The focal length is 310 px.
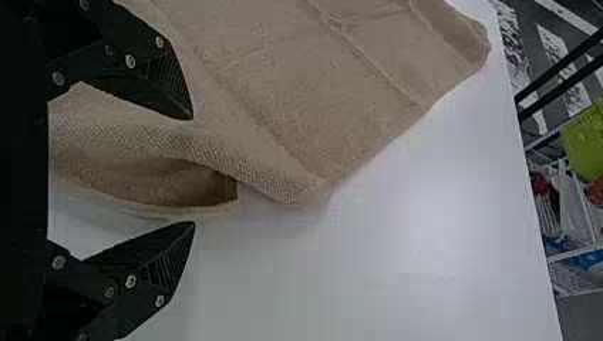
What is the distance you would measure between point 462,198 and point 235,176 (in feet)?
0.816

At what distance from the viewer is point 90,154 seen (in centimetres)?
19.5

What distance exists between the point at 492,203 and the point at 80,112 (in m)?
0.394

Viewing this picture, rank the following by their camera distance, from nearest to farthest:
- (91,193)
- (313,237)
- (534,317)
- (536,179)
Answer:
(91,193), (313,237), (534,317), (536,179)

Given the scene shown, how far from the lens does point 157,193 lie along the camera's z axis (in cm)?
21.0

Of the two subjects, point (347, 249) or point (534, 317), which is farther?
point (534, 317)

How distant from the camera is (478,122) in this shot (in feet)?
1.387

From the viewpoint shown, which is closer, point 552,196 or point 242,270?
point 242,270

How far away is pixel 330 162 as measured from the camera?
28.9 cm

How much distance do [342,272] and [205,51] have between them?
0.242 meters

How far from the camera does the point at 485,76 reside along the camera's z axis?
0.506 meters

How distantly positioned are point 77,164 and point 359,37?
0.363m

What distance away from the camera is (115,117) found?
202 millimetres

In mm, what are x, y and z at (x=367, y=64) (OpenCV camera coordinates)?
(79, -135, 397)

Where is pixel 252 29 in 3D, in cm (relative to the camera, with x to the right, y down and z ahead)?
(-6.1, -15.8, 34.7)

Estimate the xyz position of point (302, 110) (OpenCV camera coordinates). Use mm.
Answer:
(-4, -60, 311)

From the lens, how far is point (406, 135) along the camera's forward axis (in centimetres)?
35.1

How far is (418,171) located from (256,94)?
7.31 inches

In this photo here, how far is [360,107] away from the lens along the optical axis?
0.347m

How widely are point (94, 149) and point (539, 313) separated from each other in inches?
15.44

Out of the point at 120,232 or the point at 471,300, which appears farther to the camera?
the point at 471,300

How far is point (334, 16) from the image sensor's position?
0.431 meters

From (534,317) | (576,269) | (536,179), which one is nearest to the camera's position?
(534,317)
